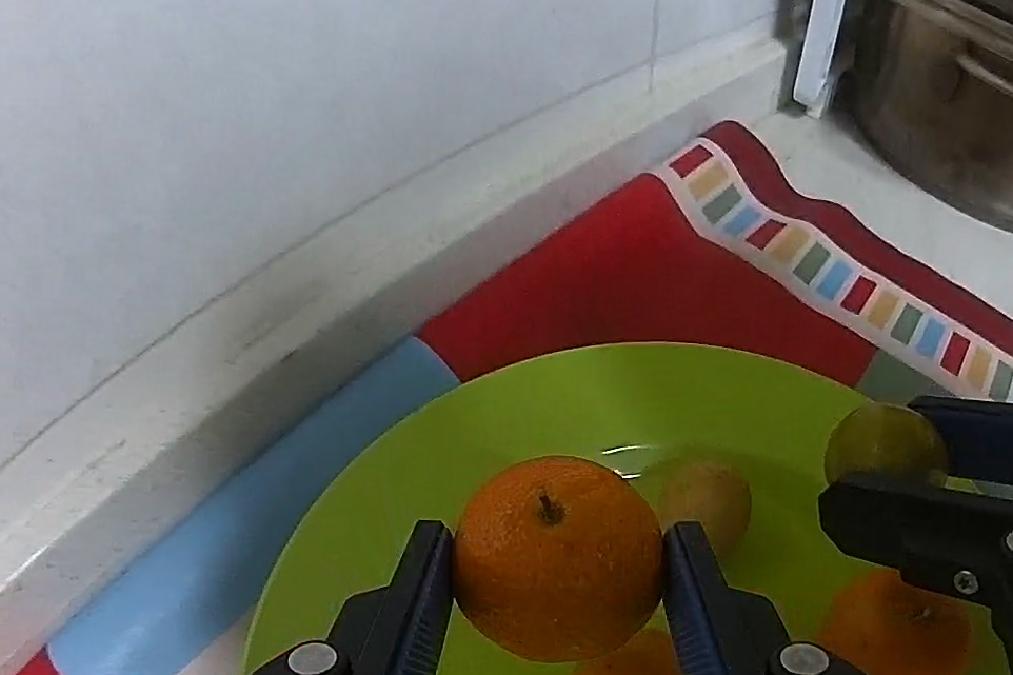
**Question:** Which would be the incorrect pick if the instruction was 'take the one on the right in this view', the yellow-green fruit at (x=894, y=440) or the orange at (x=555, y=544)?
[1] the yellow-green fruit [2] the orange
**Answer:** 2

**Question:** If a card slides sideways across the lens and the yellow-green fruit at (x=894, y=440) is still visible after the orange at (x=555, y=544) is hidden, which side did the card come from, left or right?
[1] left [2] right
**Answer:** 1

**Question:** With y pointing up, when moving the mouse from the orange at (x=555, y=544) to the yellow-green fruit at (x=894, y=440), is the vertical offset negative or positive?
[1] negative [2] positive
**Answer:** 2

